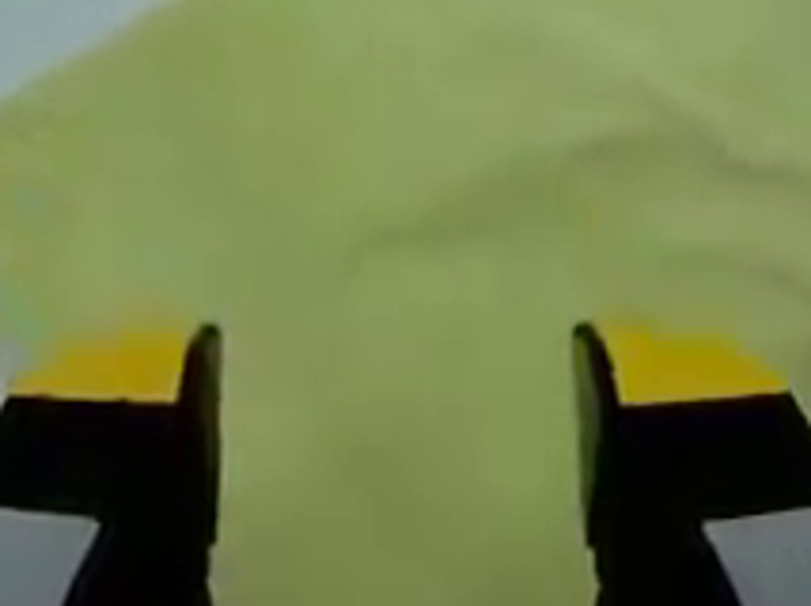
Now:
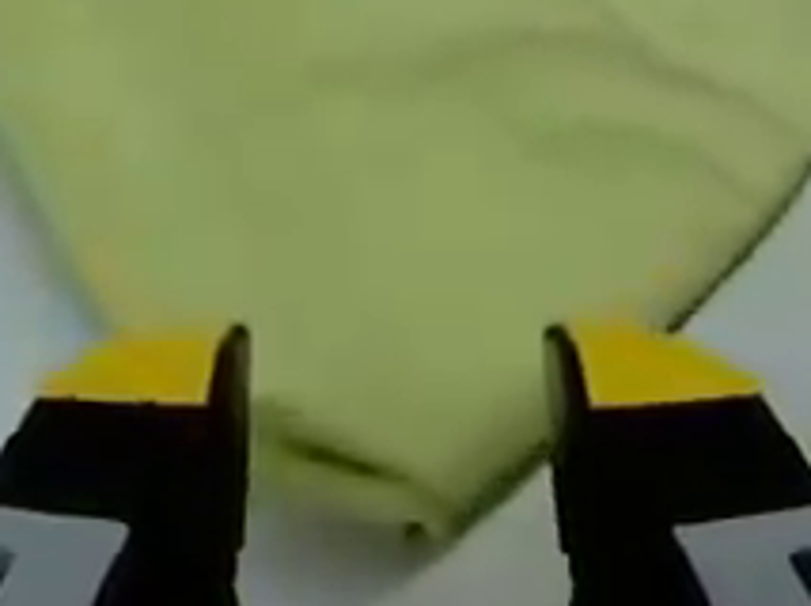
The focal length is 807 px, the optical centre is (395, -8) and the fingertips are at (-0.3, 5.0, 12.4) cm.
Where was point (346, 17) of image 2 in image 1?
[383, 156]
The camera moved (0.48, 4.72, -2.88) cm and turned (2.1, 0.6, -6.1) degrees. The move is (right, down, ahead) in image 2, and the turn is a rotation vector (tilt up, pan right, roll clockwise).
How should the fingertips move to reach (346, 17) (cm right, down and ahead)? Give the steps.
Same point in image 1: (383, 156)
Lens distortion: small
Corrected for the turn = (383, 156) rotated by (-2.1, -0.6, 6.1) degrees = (355, 184)
Parallax in y = 184 - 17 = 167 px
Pixels from centre = 184 - (-8) = 192 px
Depth = (focal length × move down - pixels from centre × move ahead) / parallax = (807 × 4.72 - 192 × (-2.88)) / 167 = (3809.04 - (-552.96)) / 167 = 4362 / 167 = 26.1 cm
Right of the camera = (x - centre x) × depth / focal length = (346 - 395) × 26.1 / 807 = -1.6 cm
Down from the camera = (y - centre y) × depth / focal length = (17 - (-8)) × 26.1 / 807 = 0.8 cm
Offset = (right, down, depth) - fingertips = (-1.6, 0.8, 26.1) - (-0.3, 5.0, 12.4) = (-1.3, -4.2, 13.7) cm
Is that point where the fingertips would close? no
